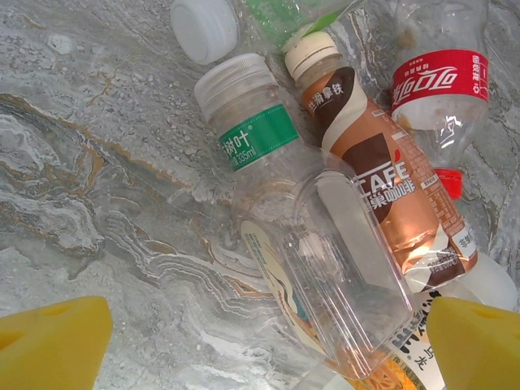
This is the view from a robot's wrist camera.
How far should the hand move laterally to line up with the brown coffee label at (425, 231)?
My estimate is 8.5 centimeters right.
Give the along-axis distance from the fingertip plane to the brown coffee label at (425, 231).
7.8 centimeters along the approach axis.
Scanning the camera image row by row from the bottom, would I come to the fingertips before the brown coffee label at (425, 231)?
Yes.
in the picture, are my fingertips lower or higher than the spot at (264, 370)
In the picture, the fingertips appear higher than the spot at (264, 370).
